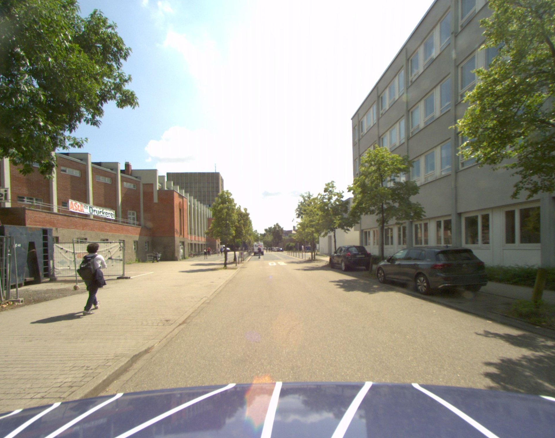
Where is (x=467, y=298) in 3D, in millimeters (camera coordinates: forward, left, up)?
(7563, -5615, -2367)

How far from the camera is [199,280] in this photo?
1374 cm

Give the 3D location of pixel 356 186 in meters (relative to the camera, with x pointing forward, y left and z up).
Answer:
(13.42, -3.93, 1.53)

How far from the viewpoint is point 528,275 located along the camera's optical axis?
8409 millimetres

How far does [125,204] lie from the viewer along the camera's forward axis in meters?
31.7

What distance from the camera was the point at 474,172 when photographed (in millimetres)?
13436

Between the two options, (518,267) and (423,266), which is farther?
(518,267)

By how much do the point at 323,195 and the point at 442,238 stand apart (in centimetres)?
895

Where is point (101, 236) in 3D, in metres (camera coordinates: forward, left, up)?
(22.90, 15.07, -1.62)

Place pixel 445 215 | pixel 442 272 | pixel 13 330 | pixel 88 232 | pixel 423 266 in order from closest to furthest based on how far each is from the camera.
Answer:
pixel 13 330 → pixel 442 272 → pixel 423 266 → pixel 445 215 → pixel 88 232

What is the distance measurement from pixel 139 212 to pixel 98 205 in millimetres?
5180

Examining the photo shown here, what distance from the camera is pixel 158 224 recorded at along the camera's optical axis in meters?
33.7

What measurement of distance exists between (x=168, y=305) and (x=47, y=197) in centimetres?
2448

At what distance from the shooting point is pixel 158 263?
90.2 feet

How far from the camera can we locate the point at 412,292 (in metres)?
8.89

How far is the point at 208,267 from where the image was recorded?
22.7 m

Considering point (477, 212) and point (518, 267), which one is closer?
point (518, 267)

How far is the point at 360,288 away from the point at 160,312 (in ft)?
23.2

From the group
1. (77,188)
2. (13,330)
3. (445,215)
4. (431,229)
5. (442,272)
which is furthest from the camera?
(77,188)

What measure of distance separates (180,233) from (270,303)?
31333mm

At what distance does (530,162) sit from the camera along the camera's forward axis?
19.5ft

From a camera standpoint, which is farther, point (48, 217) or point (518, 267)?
point (48, 217)

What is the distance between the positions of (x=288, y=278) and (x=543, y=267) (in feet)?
33.3
